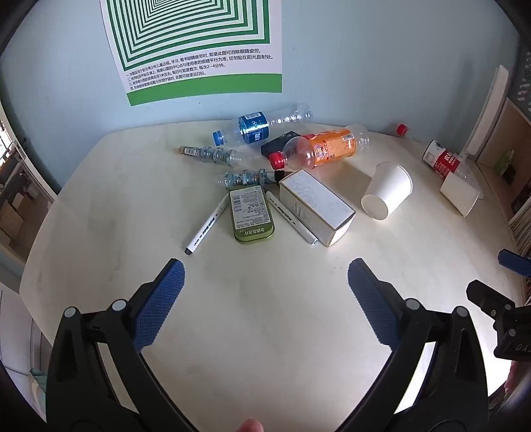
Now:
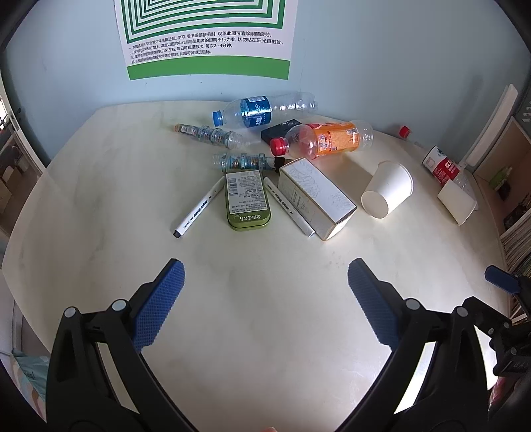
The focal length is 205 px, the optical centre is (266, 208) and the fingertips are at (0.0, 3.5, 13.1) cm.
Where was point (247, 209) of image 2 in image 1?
[251, 223]
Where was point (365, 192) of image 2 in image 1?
[364, 196]
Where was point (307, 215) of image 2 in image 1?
[309, 224]
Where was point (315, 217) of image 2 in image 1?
[316, 225]
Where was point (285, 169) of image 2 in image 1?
[285, 183]
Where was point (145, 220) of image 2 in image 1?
[158, 240]
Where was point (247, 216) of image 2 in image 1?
[252, 230]
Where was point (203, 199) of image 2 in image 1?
[210, 217]
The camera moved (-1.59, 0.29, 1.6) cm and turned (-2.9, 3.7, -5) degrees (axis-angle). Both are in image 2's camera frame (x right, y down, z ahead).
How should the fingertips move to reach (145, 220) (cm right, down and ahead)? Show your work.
Match in image 1: (158, 240)
Lens distortion: too large to triangulate
Depth ~ 27.7 cm
Right of the camera ~ -18.6 cm
Down from the camera ~ 1.9 cm
From the fingertips = (right, down, depth) - fingertips = (-18.6, 1.9, 27.7) - (0.0, 3.5, 13.1) = (-18.6, -1.6, 14.6) cm
Between the fingers? no
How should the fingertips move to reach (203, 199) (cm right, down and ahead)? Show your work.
Match in image 1: (210, 217)
Lens distortion: small
Without the rotation = (210, 217) rotated by (2.9, -3.7, 5) degrees = (195, 201)
Parallax in x = 195 - 203 = -8 px, too small to triangulate
Depth ~ 28.8 cm
Right of the camera ~ -9.1 cm
Down from the camera ~ -1.3 cm
From the fingertips = (right, down, depth) - fingertips = (-9.1, -1.3, 28.8) - (0.0, 3.5, 13.1) = (-9.1, -4.8, 15.7) cm
Between the fingers? no
